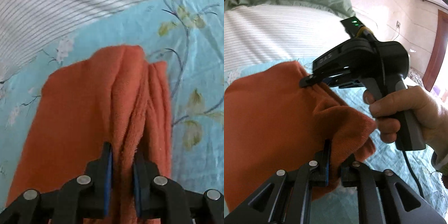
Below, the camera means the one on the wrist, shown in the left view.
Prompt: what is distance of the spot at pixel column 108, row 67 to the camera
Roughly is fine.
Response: The camera is separated from the spot at pixel column 108, row 67 by 5 inches.

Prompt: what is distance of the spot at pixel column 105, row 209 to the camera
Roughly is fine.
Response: The camera is separated from the spot at pixel column 105, row 209 by 3 inches.

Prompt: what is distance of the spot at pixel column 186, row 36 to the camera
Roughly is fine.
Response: The camera is separated from the spot at pixel column 186, row 36 by 6 inches.

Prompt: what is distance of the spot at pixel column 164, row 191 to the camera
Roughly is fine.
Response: The camera is separated from the spot at pixel column 164, row 191 by 3 inches.

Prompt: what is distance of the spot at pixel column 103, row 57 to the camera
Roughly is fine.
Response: The camera is separated from the spot at pixel column 103, row 57 by 6 inches.

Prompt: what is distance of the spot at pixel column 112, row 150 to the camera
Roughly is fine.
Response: The camera is separated from the spot at pixel column 112, row 150 by 4 inches.

